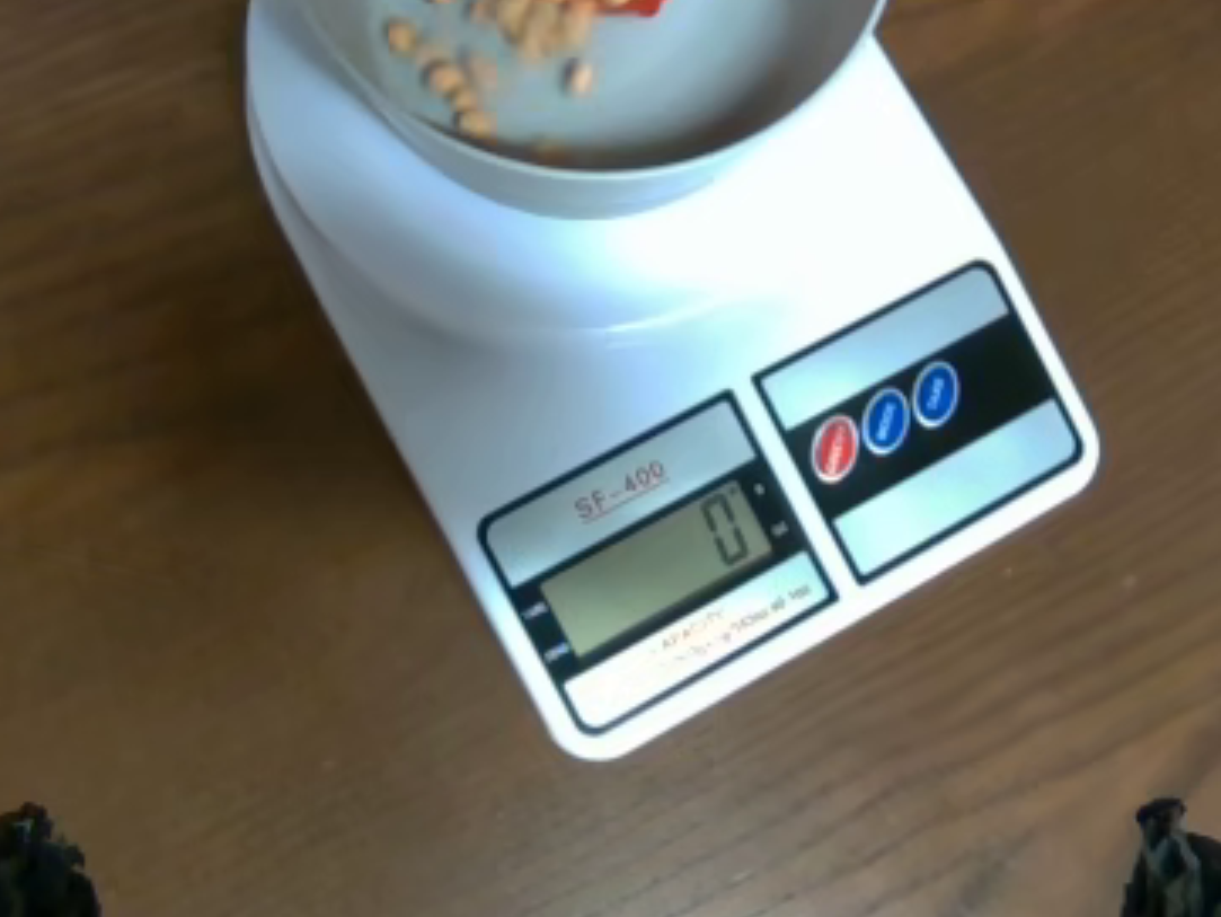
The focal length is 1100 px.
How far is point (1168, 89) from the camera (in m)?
0.31
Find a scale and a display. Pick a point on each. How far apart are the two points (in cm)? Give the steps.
Scale: pixel (728, 404), depth ≈ 25.7 cm
Display: pixel (698, 543), depth ≈ 25.4 cm
Offset in the image plane ≈ 3.3 cm
Depth offset = 25.7 - 25.4 = 0.3 cm
Straight-line distance = √(offset in the image plane² + depth offset²) = √(3.3² + 0.3²) = 3.3 cm
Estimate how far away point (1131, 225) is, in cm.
29.8
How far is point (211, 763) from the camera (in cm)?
25.3
